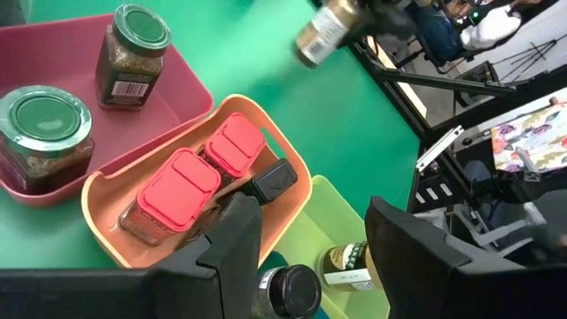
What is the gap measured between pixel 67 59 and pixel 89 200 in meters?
0.162

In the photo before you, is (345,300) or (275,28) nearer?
(345,300)

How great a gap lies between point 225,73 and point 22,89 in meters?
0.282

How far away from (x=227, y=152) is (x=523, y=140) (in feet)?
11.593

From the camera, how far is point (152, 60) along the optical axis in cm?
25.2

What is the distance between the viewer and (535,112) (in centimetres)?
302.9

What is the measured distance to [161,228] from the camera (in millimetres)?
229

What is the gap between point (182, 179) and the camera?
0.772 ft

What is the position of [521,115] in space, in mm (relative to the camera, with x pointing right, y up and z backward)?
(2599, 514, -3133)

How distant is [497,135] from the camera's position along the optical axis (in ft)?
10.355

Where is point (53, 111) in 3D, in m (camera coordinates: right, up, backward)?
(-0.143, 0.031, -0.175)

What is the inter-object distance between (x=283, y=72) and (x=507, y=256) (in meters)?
2.229

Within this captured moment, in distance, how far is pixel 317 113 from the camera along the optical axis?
53.5cm

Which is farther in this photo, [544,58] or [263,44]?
[544,58]

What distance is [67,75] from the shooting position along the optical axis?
0.285 metres

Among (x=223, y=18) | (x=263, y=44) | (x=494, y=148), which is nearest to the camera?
(x=223, y=18)

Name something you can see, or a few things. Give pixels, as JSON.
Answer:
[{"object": "salmon tray", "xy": [292, 191]}]

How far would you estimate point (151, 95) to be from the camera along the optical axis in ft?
1.109
